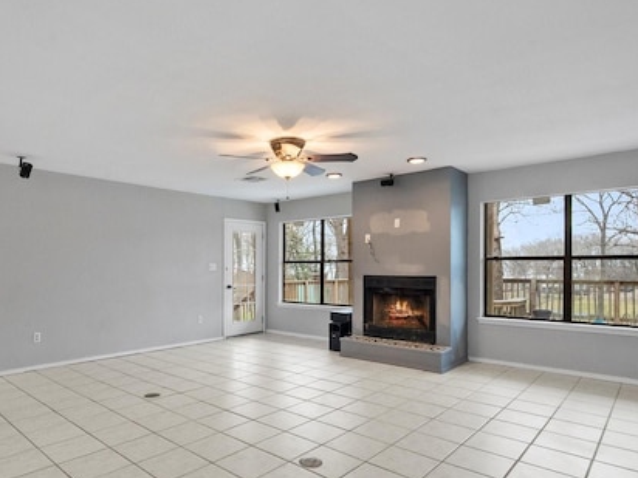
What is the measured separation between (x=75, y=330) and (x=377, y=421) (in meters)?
4.10

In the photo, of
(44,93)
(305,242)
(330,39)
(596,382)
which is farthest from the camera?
(305,242)

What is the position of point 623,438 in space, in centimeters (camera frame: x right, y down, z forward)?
(223, 149, 339)

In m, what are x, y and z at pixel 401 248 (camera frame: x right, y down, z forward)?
(1.09, 0.14, 6.09)

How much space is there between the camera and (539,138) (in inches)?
177

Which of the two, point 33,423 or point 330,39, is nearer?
point 330,39

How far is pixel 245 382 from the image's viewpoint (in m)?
4.61

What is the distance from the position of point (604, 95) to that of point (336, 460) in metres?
3.19

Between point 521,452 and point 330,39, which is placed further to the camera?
point 521,452

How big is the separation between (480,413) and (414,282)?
7.57ft

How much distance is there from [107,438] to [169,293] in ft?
12.1

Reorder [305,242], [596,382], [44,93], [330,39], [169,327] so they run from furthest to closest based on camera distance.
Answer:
[305,242] > [169,327] > [596,382] > [44,93] > [330,39]

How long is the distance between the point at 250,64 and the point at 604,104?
2.73 m

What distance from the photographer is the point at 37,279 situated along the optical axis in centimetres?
502

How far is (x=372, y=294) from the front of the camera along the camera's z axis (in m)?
6.40

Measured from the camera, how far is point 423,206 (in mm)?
5882

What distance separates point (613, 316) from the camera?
5.25m

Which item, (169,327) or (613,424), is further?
(169,327)

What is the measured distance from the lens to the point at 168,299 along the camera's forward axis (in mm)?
6496

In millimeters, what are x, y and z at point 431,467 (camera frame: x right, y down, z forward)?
(703, 1464, 2765)

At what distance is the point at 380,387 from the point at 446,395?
652mm

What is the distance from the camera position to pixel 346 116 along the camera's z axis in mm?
3609

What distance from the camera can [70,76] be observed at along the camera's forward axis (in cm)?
273
